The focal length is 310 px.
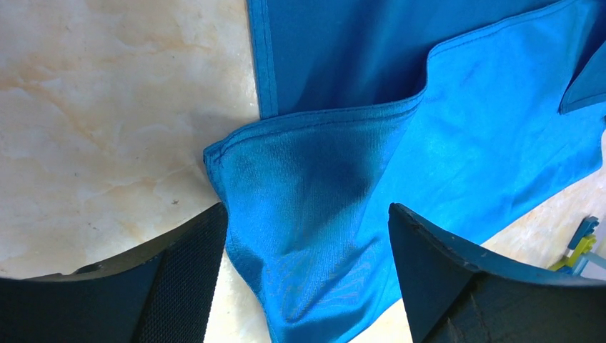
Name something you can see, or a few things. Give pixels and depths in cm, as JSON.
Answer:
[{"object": "bricks", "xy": [582, 246], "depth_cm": 55.4}, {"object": "napkin", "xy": [443, 128], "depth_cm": 22.6}]

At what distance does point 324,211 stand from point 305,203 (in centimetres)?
1.3

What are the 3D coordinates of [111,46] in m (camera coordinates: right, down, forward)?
(-0.070, -0.044, 0.108)

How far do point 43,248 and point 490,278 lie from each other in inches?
6.24

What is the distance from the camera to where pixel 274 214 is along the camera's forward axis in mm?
172

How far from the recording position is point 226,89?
0.14 m

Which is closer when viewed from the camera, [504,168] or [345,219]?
[345,219]

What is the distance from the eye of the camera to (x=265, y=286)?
0.19 m

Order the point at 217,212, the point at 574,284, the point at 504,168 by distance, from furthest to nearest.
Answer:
the point at 504,168, the point at 217,212, the point at 574,284

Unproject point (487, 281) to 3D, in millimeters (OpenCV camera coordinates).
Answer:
(39, 24, 67)

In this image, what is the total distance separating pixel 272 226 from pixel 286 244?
0.056 feet

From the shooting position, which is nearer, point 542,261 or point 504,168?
point 504,168

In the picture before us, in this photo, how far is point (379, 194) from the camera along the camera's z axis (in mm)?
217

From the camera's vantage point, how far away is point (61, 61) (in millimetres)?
103

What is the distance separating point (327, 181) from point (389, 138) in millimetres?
43

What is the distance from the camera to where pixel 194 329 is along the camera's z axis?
0.11 metres

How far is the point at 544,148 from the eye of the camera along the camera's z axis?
327mm

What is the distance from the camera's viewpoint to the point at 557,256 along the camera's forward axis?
56.0cm
